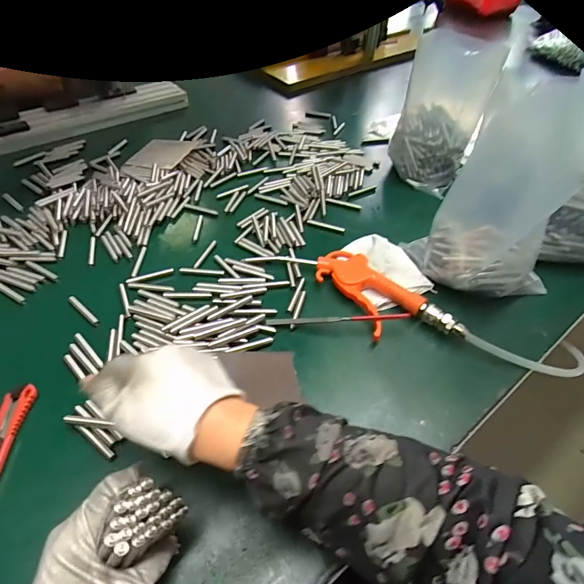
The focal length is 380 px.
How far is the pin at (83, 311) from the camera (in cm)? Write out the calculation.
Edges: (69, 296), (97, 325)
Real size ≈ 4.8 cm
Apparent size = √((97 - 69)² + (325 - 296)²) = 40 px
Distance = focal length × real size / apparent size = 380 × 4.8 / 40 = 45.6 cm
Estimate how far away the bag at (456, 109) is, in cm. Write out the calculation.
Edges: (470, 35), (410, 184)
Real size ≈ 26.4 cm
Apparent size = √((470 - 410)² + (184 - 35)²) = 161 px
Distance = focal length × real size / apparent size = 380 × 26.4 / 161 = 62.3 cm
